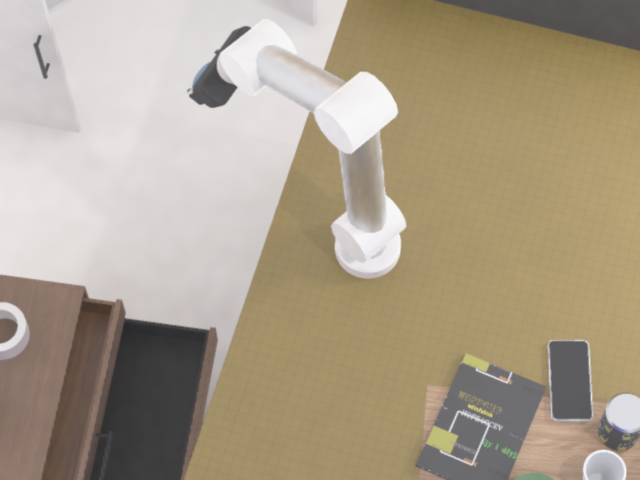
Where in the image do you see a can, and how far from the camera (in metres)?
(620, 422), 2.970 metres

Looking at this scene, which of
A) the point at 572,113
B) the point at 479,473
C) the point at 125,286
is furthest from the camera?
the point at 125,286

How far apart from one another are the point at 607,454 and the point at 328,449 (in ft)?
1.613

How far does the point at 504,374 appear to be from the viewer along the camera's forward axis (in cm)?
311.3

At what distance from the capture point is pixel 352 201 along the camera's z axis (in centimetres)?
300.6

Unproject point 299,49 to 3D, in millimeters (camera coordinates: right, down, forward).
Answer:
(-52, -484, 4364)

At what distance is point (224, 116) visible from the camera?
4284 millimetres

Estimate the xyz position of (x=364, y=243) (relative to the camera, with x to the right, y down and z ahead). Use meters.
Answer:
(0.080, 0.006, 3.087)

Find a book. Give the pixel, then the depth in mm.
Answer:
(481, 423), 3075 mm

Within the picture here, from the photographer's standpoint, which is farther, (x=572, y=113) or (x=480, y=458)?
(x=572, y=113)

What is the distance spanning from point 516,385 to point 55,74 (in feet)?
4.860

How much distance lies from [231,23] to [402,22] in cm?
104.0

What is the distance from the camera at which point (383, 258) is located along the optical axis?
10.455 feet

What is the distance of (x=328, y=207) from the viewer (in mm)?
3271

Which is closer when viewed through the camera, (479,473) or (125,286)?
(479,473)

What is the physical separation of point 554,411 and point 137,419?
100.0 centimetres

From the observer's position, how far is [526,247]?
10.604 ft

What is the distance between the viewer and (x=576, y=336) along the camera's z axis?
3156mm

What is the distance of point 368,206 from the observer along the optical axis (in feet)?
9.873
